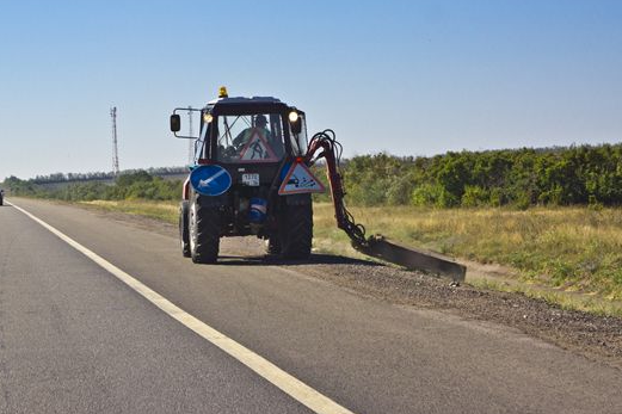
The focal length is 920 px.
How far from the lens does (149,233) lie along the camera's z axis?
26657mm

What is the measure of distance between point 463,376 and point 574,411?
3.52ft

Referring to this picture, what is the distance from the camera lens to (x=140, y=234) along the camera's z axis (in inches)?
1015

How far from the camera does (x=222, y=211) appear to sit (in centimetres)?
1576

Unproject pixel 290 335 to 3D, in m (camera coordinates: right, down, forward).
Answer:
(-0.18, 1.16, 8.25)

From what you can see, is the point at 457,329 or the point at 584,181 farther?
the point at 584,181

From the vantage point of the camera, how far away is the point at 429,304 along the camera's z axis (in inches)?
406

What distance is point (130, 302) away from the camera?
10.6 m

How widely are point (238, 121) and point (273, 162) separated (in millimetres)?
940

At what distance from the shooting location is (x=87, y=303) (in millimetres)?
10553

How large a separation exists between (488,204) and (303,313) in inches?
1307

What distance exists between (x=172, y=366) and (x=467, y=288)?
6364 millimetres

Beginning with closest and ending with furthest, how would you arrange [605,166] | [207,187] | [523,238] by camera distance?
[207,187]
[523,238]
[605,166]

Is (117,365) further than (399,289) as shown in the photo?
No

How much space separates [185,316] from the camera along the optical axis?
944 centimetres

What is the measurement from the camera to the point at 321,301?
10.5 m

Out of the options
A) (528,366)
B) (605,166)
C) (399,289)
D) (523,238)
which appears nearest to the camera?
(528,366)

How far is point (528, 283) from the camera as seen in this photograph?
62.8ft

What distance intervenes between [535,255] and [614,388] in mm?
15113

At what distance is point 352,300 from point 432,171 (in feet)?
122

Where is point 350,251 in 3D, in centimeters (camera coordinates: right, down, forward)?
(93, 105, 2176)

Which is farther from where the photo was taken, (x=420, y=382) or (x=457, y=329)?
(x=457, y=329)

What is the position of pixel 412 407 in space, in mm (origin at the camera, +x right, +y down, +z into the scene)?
(630, 1245, 5722)
